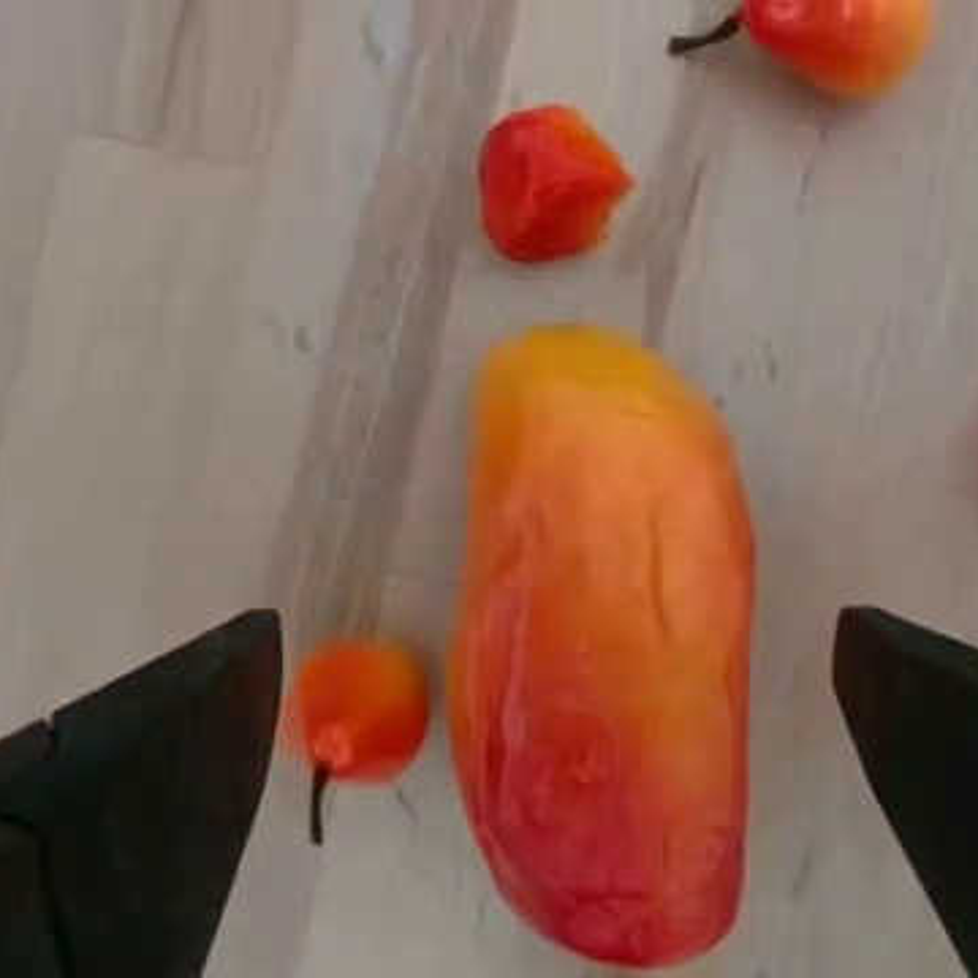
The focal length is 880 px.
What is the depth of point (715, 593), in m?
0.148
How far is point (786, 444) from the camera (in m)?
0.192
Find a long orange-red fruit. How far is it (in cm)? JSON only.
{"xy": [601, 639], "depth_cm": 14.6}
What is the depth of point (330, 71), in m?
0.194
